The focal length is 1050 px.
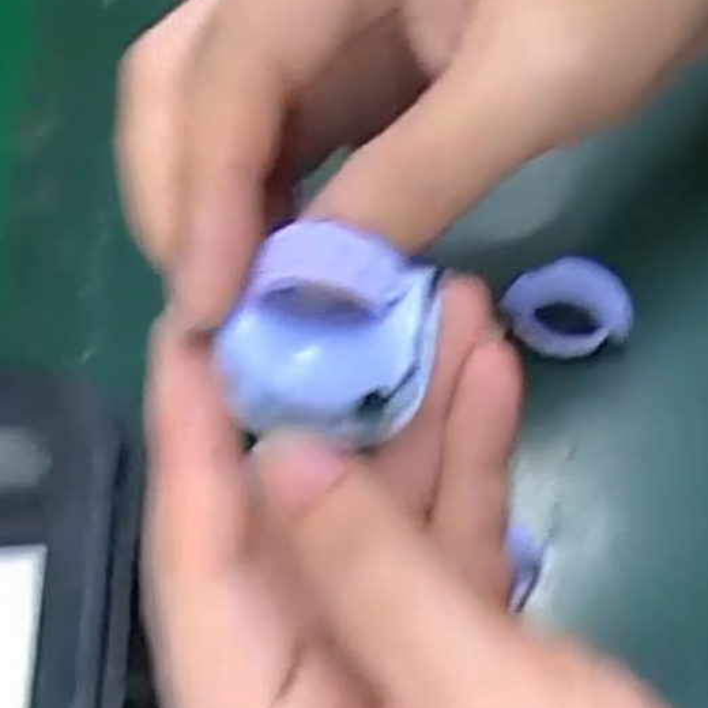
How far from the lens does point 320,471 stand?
0.200 metres

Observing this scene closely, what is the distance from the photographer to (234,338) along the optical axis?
0.202 meters

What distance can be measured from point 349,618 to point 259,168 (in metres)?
0.084

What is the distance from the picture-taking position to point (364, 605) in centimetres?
18.0

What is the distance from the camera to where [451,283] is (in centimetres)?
21.7

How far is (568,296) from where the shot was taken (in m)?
0.308

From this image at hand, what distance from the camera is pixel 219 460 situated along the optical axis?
197mm

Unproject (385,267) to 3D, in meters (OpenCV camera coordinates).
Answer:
(0.006, -0.016, 0.202)

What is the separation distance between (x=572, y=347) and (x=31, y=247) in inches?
7.40

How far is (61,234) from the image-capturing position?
14.58 inches

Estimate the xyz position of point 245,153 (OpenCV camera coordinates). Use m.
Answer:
(-0.020, -0.037, 0.198)

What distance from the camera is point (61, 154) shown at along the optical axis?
0.374 m

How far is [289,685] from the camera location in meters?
0.178

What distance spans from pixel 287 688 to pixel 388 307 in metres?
0.071

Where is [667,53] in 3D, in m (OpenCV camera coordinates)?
(0.068, -0.065, 0.225)
